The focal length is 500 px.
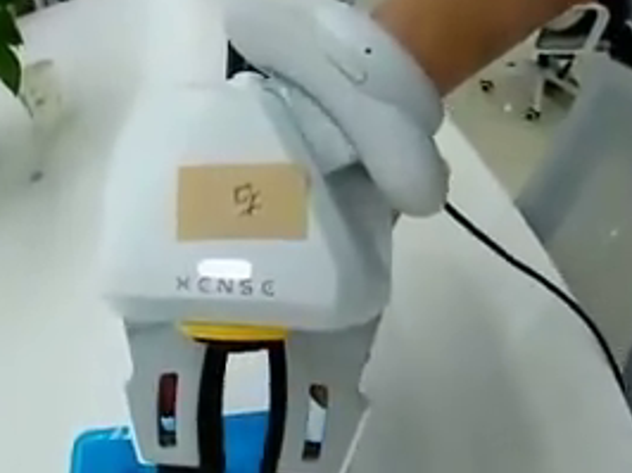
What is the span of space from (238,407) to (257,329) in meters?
0.212

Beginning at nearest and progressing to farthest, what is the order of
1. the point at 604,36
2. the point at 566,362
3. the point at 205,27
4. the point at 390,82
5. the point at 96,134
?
the point at 390,82, the point at 566,362, the point at 96,134, the point at 205,27, the point at 604,36

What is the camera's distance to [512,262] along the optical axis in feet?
1.268

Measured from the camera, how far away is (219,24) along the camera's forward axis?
895 mm

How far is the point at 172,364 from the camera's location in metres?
0.159

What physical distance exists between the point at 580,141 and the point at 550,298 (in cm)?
13.7

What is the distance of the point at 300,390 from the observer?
160 millimetres

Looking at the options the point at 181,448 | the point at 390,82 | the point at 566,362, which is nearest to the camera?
the point at 390,82

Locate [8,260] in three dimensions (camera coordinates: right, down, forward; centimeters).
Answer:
(-29.3, 1.6, 41.8)

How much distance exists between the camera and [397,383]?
30.9cm

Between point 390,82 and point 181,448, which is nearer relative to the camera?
point 390,82

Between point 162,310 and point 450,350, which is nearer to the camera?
point 162,310

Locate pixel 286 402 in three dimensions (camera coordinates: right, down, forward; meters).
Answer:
(-0.009, 0.055, 0.161)

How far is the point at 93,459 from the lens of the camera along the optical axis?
0.226m

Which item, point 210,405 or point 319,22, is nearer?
point 319,22

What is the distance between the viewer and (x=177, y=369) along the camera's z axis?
160mm

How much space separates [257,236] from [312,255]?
0.011m

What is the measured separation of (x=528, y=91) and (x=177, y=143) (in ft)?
8.432

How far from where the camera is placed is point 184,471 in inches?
6.22

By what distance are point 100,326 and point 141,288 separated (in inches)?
11.52

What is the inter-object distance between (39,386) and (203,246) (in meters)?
0.297

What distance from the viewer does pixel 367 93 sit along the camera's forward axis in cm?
9.7

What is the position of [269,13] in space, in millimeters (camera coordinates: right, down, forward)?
(-8, -48, 101)
